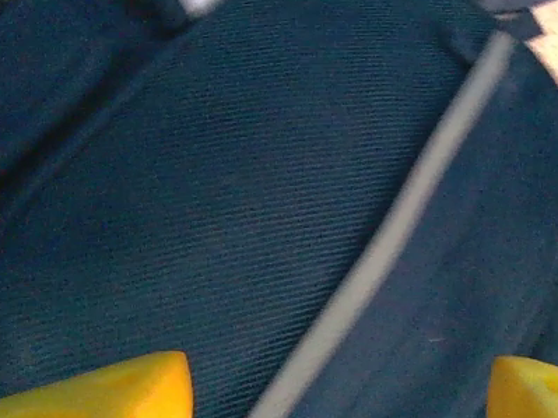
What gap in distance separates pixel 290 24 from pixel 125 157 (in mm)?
84

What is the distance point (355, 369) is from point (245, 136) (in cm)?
8.9

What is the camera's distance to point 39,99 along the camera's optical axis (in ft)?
0.609

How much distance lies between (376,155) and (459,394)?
0.096m

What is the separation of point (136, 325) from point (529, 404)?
13.0 centimetres

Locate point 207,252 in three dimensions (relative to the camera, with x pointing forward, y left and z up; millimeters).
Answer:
(182, 23, -14)

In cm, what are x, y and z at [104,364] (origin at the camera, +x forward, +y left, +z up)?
(17.2, 5.2, -4.7)

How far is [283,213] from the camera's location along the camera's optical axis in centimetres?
18.9

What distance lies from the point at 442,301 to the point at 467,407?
4.4cm

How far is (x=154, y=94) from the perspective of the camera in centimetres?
19.4

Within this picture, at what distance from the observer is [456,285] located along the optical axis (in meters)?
0.202

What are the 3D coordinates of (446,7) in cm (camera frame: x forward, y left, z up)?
(23.9, -7.7, 9.2)

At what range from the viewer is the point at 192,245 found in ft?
0.597

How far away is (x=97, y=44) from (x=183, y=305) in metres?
0.097

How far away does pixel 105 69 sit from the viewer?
7.66 inches

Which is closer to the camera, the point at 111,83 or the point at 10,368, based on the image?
the point at 10,368

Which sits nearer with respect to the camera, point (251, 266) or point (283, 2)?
point (251, 266)

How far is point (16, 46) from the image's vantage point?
189mm

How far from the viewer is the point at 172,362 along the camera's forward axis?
0.089 metres

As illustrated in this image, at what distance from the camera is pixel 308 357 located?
181 millimetres
